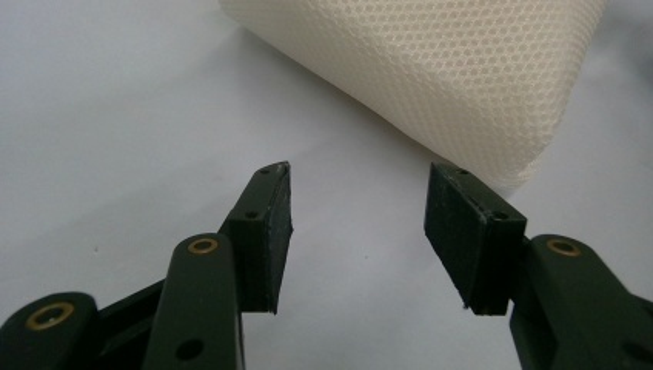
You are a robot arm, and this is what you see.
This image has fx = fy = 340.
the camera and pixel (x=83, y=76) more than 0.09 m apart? Yep
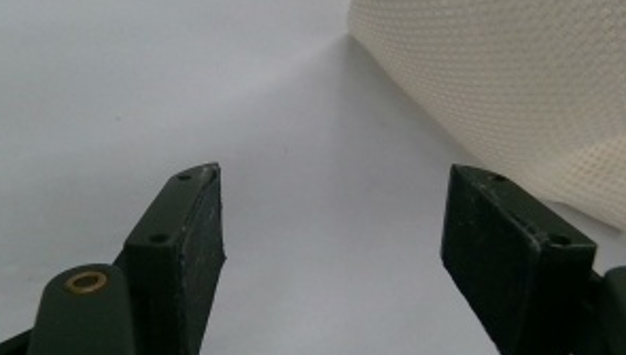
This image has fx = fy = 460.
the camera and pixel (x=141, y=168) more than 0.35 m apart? Nope
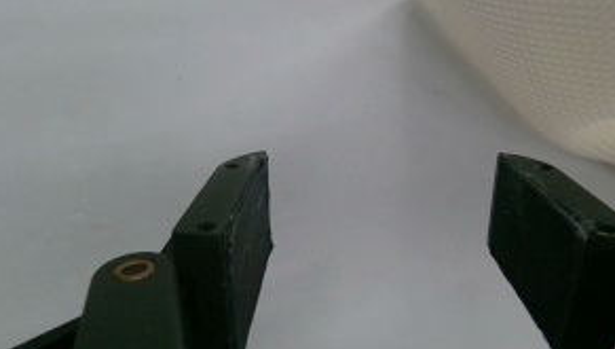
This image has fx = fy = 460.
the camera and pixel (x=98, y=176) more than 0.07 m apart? Yep
